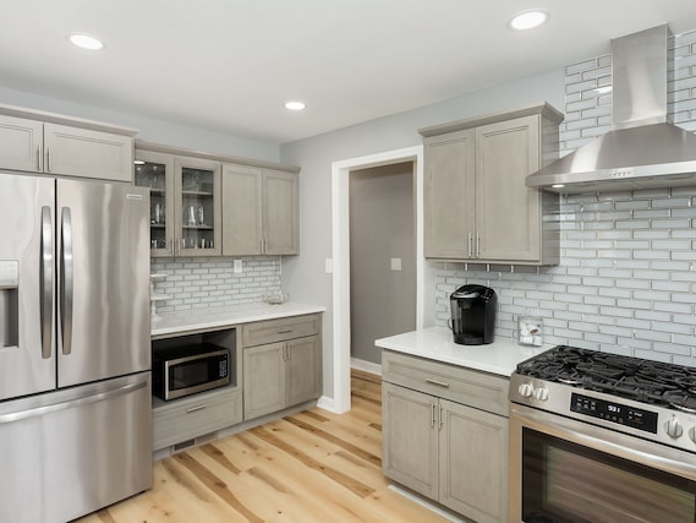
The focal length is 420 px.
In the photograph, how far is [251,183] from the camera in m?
3.83

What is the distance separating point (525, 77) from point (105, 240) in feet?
8.98

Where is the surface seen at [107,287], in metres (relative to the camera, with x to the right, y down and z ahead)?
(-1.40, 0.15, 2.40)

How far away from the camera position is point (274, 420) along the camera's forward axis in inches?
148

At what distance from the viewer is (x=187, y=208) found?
11.5ft

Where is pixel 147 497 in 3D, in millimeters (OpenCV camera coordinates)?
(-1245, 1463, 2579)

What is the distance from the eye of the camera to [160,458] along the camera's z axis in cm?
305

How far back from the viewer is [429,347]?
2.55 metres

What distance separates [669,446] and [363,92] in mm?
2514

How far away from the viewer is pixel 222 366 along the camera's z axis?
334cm

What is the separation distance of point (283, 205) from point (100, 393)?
90.5 inches

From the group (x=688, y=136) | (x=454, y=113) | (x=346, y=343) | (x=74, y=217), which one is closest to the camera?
(x=688, y=136)

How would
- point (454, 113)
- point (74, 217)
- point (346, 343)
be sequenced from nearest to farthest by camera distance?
point (74, 217)
point (454, 113)
point (346, 343)

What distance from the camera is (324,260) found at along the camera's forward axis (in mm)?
4022

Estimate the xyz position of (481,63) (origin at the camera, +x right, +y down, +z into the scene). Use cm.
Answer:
(77, -115, 248)

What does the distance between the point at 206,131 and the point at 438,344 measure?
2762 mm

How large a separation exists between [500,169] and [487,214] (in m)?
0.27

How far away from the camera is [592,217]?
243cm

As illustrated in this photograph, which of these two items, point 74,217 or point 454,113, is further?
point 454,113

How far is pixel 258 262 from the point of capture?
14.0 feet

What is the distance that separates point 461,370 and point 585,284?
0.89 metres

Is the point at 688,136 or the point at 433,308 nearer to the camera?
the point at 688,136
